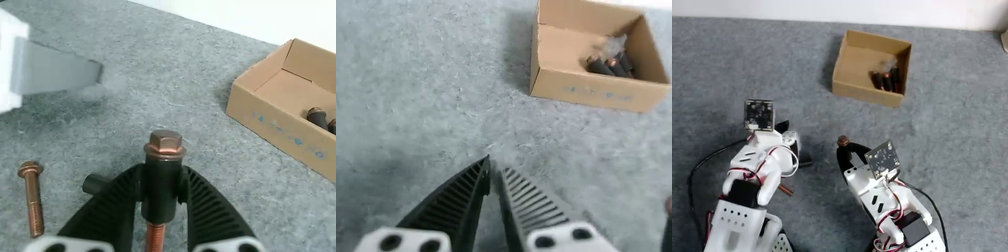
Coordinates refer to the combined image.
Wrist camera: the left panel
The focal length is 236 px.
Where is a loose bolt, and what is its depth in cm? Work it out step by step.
Position in the image: (31, 196)
Edges: (29, 161), (31, 237)
Span in pixels = sqrt((31 - 29)^2 + (237 - 161)^2) = 76 px
Real span: about 7.4 cm
Distance from the camera = focal length * real span / span in pixels = 236 * 7.4 / 76 = 23.0 cm
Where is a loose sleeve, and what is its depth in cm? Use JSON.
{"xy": [95, 183], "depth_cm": 22.2}
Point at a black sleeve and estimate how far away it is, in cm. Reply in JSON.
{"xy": [160, 181], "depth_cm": 11.4}
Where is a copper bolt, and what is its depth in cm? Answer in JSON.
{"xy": [165, 143], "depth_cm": 11.3}
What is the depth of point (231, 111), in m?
0.293
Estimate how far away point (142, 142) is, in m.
0.271
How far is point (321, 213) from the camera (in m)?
0.218
